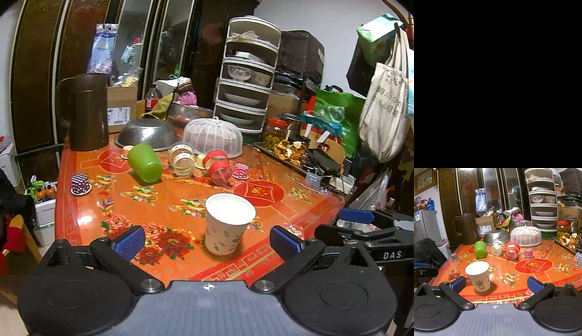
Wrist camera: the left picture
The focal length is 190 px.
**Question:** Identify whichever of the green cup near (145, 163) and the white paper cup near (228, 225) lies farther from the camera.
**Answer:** The green cup

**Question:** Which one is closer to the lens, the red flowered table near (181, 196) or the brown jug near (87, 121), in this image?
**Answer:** The red flowered table

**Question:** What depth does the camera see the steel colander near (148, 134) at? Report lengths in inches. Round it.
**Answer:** 23 inches

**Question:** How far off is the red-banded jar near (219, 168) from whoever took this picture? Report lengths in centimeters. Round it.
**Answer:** 44 centimeters

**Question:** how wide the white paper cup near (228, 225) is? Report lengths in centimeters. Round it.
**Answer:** 6 centimeters

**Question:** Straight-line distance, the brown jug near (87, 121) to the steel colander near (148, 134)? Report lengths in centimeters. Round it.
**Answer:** 21 centimeters

